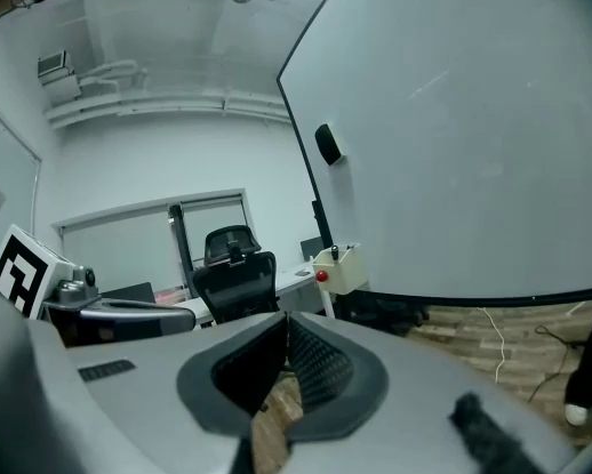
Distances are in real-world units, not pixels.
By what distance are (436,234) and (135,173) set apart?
2310 millimetres

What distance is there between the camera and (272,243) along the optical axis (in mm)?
2063

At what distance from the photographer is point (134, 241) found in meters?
1.401

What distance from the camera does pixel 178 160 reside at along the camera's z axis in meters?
1.583

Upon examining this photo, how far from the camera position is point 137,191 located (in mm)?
1344

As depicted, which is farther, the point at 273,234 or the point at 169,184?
the point at 273,234

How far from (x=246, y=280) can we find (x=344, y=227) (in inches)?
29.97

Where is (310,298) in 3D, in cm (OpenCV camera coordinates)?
(18.1, 77.3, 210.3)

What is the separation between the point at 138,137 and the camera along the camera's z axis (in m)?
1.335

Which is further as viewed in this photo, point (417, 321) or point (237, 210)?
point (237, 210)

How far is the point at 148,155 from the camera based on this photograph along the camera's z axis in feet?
4.596

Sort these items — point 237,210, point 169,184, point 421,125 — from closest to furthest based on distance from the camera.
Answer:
point 421,125
point 169,184
point 237,210

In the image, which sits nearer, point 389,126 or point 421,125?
point 421,125

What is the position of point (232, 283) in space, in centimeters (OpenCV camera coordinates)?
(-37.9, 28.5, 98.5)

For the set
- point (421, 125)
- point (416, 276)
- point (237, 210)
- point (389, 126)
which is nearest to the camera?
point (421, 125)

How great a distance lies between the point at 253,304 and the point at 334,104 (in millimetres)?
1130

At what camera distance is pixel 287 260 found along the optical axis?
2.137 m

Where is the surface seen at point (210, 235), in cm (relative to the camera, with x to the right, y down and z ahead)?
(-49.2, -0.4, 93.3)

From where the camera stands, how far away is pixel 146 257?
1.464 meters

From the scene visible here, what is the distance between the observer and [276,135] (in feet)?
7.505

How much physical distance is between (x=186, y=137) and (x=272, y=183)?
1206mm

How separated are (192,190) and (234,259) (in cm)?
123.6

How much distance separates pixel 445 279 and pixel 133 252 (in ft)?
7.475
